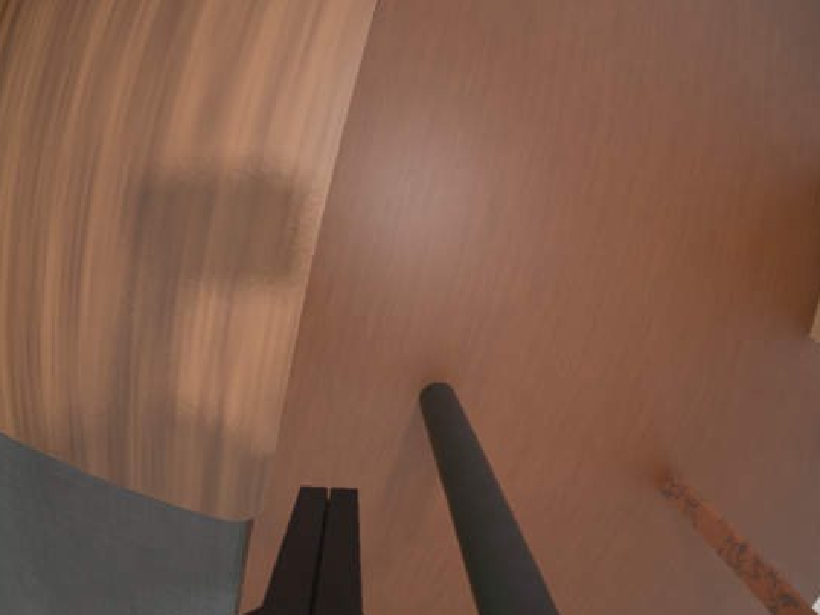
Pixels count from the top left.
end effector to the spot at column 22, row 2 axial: 2.1 cm
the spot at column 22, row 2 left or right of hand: left
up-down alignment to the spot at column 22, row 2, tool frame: up: 15.3 cm
